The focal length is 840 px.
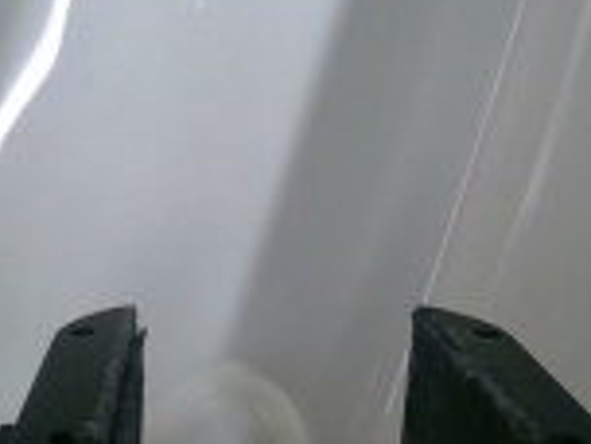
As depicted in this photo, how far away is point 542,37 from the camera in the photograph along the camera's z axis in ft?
0.719

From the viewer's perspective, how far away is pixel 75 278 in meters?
0.199

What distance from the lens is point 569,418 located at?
0.080m

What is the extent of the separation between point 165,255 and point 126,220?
0.013 meters

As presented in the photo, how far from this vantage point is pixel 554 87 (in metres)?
0.217

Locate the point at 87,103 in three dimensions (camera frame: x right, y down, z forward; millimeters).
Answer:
(-51, -29, 205)

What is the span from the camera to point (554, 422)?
7.9 cm

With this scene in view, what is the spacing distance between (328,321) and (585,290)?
0.062m

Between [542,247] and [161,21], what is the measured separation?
0.107 metres

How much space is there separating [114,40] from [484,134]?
3.64 inches

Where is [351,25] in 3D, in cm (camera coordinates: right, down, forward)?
(1.3, -4.7, 21.4)

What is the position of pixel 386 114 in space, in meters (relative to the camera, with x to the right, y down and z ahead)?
(0.021, -0.025, 0.212)

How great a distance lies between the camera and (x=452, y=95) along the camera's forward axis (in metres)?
0.214

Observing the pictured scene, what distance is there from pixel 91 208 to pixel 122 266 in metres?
0.016

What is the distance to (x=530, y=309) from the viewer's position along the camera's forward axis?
0.680 ft

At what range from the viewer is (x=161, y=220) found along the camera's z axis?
0.203m

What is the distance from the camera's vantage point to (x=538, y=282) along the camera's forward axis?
0.208m
